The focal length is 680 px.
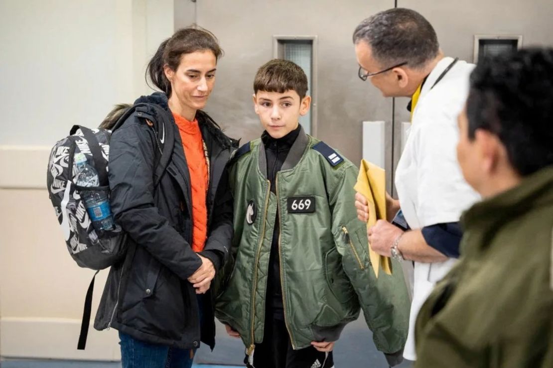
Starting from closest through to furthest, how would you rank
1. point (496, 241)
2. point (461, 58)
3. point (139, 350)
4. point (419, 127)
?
1. point (496, 241)
2. point (419, 127)
3. point (139, 350)
4. point (461, 58)

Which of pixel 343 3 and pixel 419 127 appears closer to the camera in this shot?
pixel 419 127

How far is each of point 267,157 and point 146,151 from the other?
48cm

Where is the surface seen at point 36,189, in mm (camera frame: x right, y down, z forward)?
(-1277, 32, 3621)

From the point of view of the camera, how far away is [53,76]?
11.8 feet

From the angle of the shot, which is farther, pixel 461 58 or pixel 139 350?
pixel 461 58

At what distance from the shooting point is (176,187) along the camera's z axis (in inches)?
94.0

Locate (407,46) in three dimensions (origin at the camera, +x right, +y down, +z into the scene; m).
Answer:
(0.38, -0.40, 1.95)

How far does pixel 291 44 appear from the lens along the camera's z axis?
3.48 metres

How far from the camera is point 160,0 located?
350cm

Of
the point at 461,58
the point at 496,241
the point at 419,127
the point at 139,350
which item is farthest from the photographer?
the point at 461,58

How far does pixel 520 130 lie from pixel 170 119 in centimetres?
160

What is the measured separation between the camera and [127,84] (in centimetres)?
353

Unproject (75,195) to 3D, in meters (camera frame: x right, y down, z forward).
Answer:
(-0.67, 0.04, 2.27)

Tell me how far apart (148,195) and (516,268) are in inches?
59.1

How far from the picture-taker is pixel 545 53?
1103 millimetres

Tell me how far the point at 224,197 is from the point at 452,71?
103 centimetres

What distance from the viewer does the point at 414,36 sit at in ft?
6.40

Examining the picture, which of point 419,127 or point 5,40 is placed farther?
point 5,40

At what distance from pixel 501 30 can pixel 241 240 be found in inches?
69.3

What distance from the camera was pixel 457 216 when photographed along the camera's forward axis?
1730mm

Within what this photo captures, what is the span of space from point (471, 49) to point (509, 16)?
0.24 m

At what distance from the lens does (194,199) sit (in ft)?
8.10
